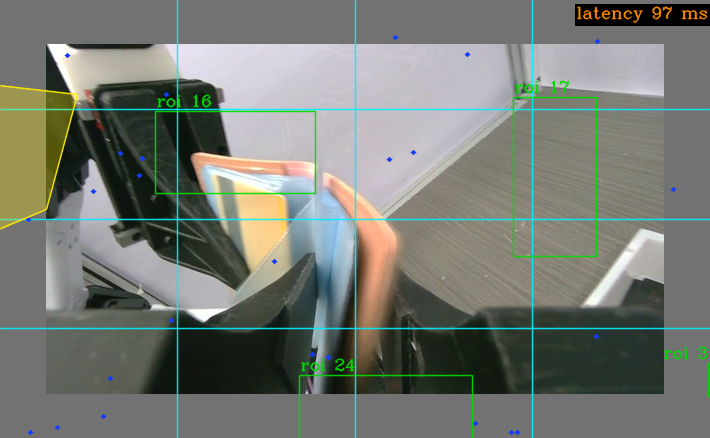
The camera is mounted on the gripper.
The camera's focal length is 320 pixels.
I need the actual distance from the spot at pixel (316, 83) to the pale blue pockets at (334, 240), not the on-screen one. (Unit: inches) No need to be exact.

22

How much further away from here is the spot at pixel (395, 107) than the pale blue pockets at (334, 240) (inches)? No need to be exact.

23

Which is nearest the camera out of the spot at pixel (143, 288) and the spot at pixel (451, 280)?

spot at pixel (451, 280)

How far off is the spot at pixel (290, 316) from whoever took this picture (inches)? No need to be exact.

3

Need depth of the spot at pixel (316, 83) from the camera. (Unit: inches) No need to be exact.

24

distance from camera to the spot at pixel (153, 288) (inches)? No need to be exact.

26

